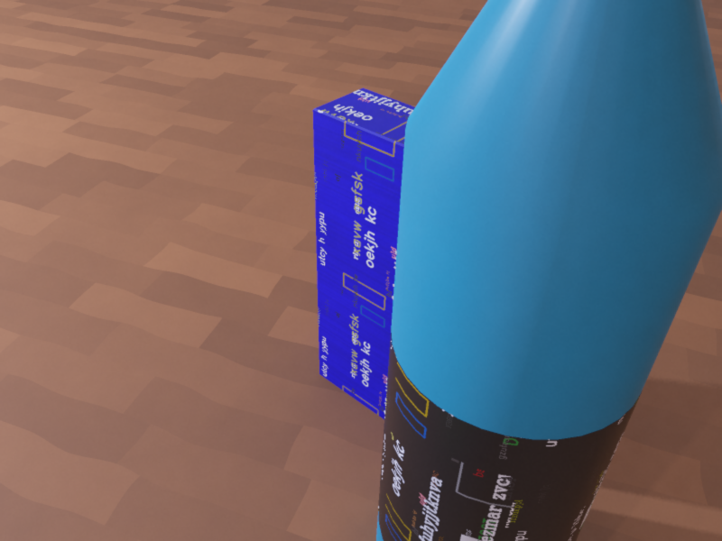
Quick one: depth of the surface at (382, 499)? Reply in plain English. The z-distance from the camera to the surface at (382, 499) is 27.6cm.
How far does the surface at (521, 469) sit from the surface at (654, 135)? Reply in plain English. The distance separating the surface at (654, 135) and the surface at (521, 469) is roughly 11.1cm.
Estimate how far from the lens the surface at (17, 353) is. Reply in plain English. Looking through the camera, the surface at (17, 353) is about 42.6cm away.
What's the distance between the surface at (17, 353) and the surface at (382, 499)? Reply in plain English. The vector from the surface at (17, 353) to the surface at (382, 499) has a length of 28.6cm.
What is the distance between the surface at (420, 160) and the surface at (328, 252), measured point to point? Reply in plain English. Taking depth into account, the surface at (420, 160) and the surface at (328, 252) are 18.7cm apart.
